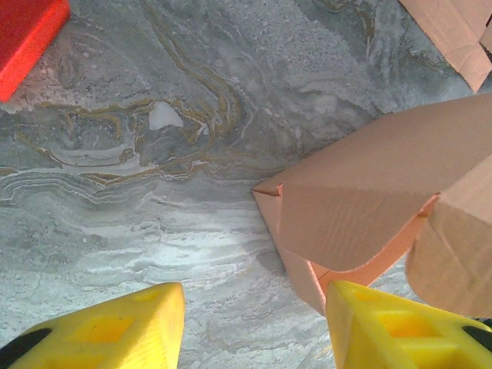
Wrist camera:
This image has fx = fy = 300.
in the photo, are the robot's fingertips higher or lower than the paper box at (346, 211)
Lower.
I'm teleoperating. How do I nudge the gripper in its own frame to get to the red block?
Left: 101 mm, up: 79 mm, forward: 83 mm.
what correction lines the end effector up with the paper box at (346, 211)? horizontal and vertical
Right: 42 mm, up: 1 mm.
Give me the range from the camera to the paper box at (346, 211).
138 mm.
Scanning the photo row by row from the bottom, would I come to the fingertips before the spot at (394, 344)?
No.
